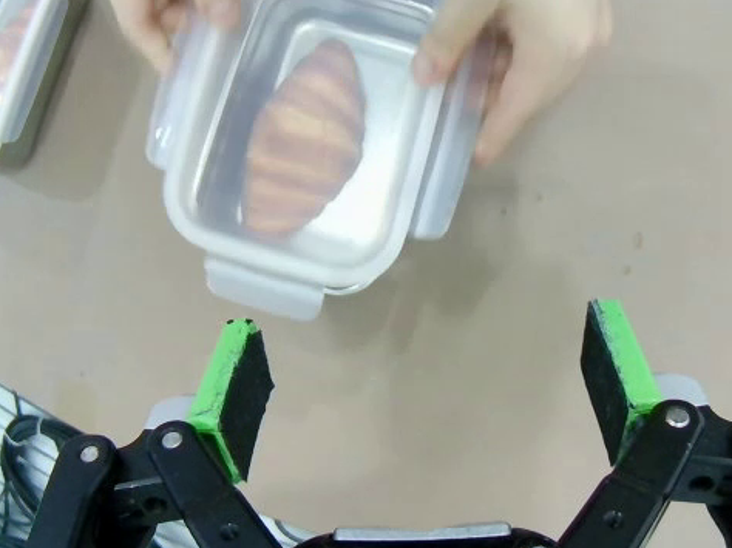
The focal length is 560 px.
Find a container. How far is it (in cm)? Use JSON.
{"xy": [14, 8], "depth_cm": 39.6}
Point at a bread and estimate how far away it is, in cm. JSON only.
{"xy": [306, 142], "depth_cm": 32.2}
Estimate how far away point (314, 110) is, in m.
0.32
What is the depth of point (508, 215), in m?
0.38
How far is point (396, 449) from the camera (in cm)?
37.5
